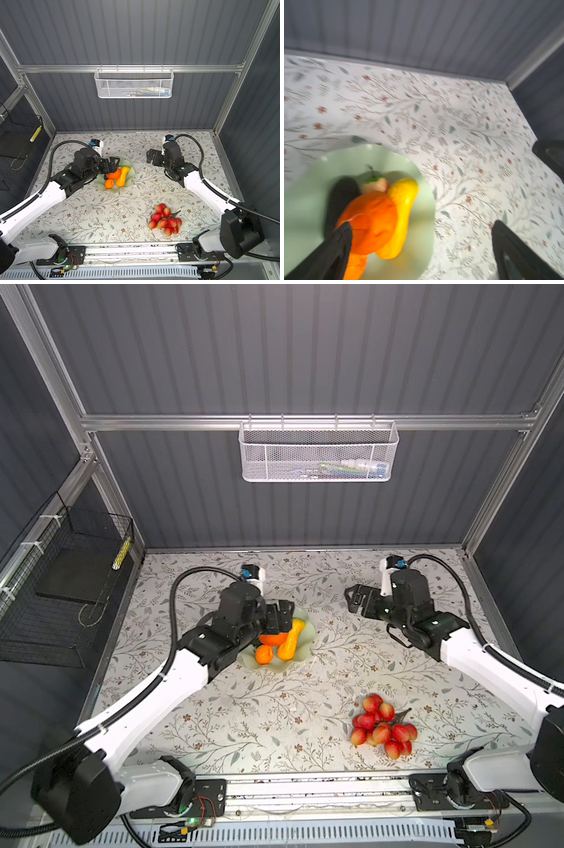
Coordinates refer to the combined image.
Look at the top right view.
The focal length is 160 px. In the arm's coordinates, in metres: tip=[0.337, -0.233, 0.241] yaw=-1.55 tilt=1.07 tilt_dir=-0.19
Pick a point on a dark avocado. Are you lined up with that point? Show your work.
Dark avocado: pixel (342, 195)
Spot straight below the gripper: (383, 239)
Gap right in the picture ≈ -0.061 m
Gap up in the picture ≈ 0.055 m
Picture right, in the arm's axes = (cos(yaw), sin(yaw)) = (cos(-1.55), sin(-1.55)) = (0.021, -1.000)
Picture up, in the arm's axes = (-sin(yaw), cos(yaw)) = (1.000, 0.021)
Move = gap right * picture right + gap up * picture up = -0.061 * (0.021, -1.000) + 0.055 * (1.000, 0.021) = (0.054, 0.062) m
New position = tip + move = (0.337, -0.233) + (0.054, 0.062) = (0.391, -0.171) m
Length of the move = sqrt(0.054^2 + 0.062^2) = 0.082 m
Lined up (within 0.02 m)? 0.082 >= 0.02, so no
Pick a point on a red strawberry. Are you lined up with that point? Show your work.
Red strawberry: pixel (375, 185)
Spot straight below the gripper: (383, 239)
Gap right in the picture ≈ -0.014 m
Gap up in the picture ≈ 0.075 m
Picture right, in the arm's axes = (cos(yaw), sin(yaw)) = (cos(-1.55), sin(-1.55)) = (0.021, -1.000)
Picture up, in the arm's axes = (-sin(yaw), cos(yaw)) = (1.000, 0.021)
Move = gap right * picture right + gap up * picture up = -0.014 * (0.021, -1.000) + 0.075 * (1.000, 0.021) = (0.075, 0.016) m
New position = tip + move = (0.337, -0.233) + (0.075, 0.016) = (0.412, -0.217) m
Length of the move = sqrt(0.075^2 + 0.016^2) = 0.077 m
Lined up (within 0.02 m)? 0.077 >= 0.02, so no
